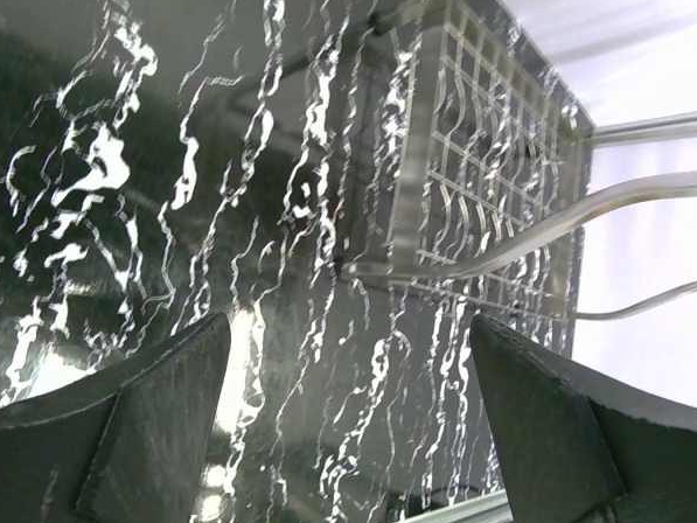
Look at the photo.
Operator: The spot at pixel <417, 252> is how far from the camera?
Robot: 39.8 cm.
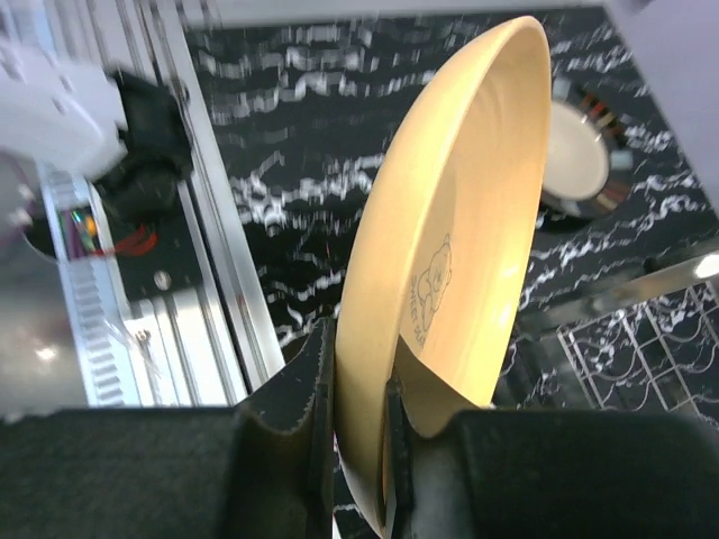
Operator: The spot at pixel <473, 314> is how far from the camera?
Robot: 23.7 cm.
